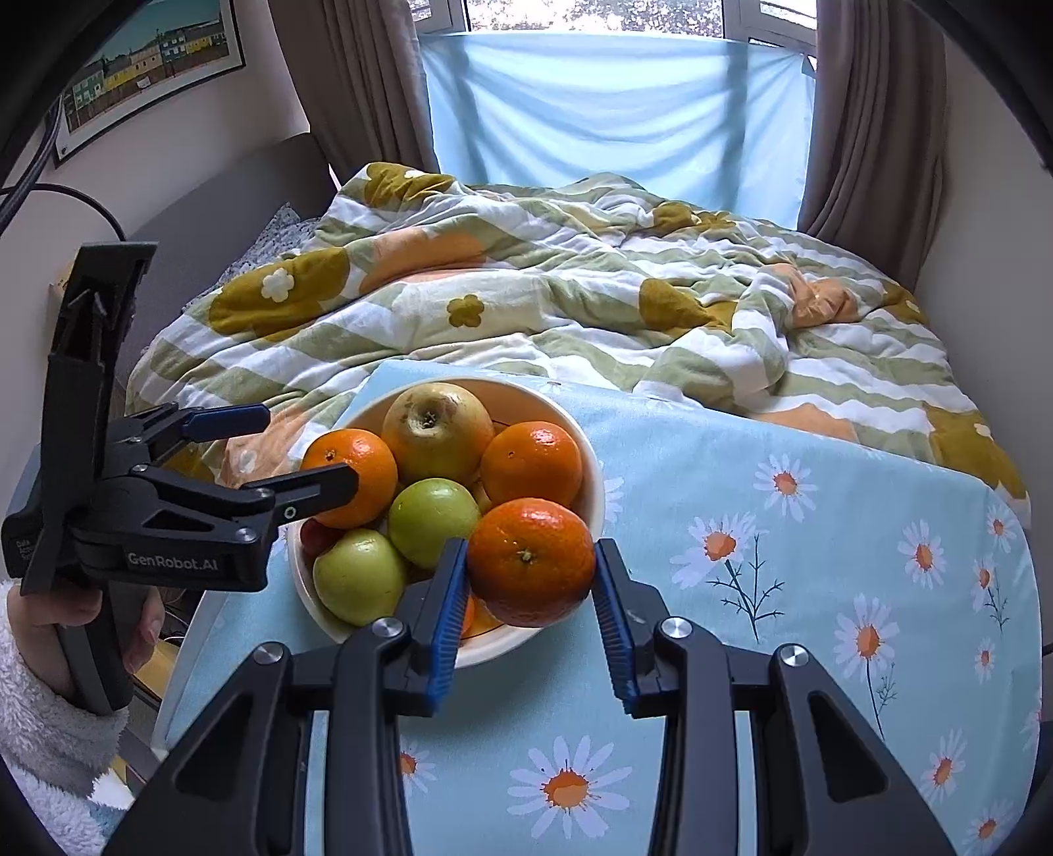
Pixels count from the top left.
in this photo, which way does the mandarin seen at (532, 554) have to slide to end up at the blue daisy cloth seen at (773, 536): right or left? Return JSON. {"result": "right"}
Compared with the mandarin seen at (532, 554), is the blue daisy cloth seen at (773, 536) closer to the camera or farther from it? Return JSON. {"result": "farther"}
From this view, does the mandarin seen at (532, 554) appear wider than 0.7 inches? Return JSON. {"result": true}
